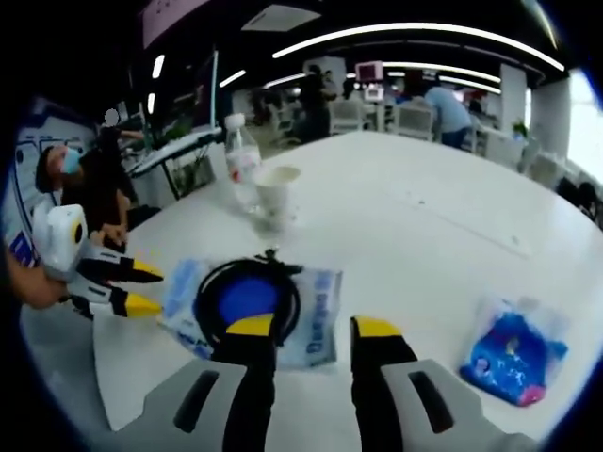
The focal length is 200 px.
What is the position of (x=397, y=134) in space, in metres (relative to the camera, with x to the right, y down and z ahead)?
(1.043, -1.151, 2.060)

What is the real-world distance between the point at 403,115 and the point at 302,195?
2222mm

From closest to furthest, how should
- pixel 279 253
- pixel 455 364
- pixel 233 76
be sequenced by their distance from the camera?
pixel 455 364 < pixel 279 253 < pixel 233 76

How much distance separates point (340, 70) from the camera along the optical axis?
380.7cm

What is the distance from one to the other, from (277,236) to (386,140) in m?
0.67

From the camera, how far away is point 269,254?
0.23m

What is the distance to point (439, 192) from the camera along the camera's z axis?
34.4cm

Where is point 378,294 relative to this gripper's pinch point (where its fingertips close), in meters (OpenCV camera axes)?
(0.059, 0.012, 0.064)

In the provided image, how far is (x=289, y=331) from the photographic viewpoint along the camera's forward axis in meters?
0.16

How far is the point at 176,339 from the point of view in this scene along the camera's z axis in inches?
6.29

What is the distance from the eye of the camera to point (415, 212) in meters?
0.30

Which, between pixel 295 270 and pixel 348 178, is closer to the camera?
pixel 295 270

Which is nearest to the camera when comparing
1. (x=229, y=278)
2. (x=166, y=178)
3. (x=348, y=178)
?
(x=229, y=278)

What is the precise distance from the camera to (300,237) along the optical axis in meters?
0.28

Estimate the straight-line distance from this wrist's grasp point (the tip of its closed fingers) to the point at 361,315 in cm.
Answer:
6.6

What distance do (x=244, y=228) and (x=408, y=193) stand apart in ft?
1.01

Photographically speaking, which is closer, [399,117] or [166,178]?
[166,178]

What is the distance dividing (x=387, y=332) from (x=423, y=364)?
1.28 inches

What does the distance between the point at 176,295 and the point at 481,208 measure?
1.746 ft

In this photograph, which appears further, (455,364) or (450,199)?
(450,199)

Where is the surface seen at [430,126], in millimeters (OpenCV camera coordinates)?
(1363, -1175, 1765)

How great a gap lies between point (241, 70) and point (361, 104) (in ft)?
11.82

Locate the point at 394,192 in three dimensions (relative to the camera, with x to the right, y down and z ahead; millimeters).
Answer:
(161, -71, 357)

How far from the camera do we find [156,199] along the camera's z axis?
128.1cm

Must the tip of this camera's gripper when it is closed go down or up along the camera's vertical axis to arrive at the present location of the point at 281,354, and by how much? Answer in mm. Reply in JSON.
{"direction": "down", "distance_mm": 53}

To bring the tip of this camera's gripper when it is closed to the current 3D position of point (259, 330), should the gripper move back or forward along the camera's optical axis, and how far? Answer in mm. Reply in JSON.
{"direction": "back", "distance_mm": 40}

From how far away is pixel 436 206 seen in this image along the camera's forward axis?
0.31 m
